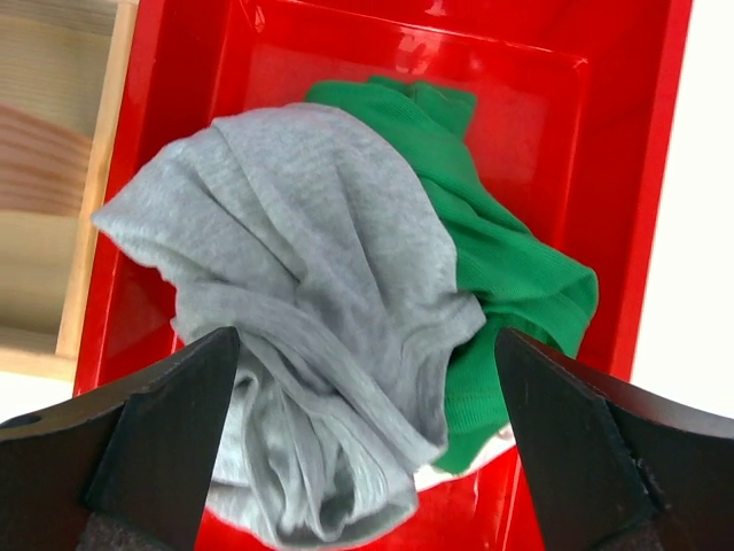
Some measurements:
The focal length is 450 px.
Operator: delta depth the red tray at <528, 126> vs the grey garment at <310, 253> (cm)?
Robot: roughly 13.7 cm
Operator: For this image, determine the depth of the surface at <674, 510>. Report lengths in cm.
Robot: roughly 6.4 cm
Operator: From where this photo was taken, how far away is the surface at <267, 72> (cm)?
Robot: roughly 30.4 cm
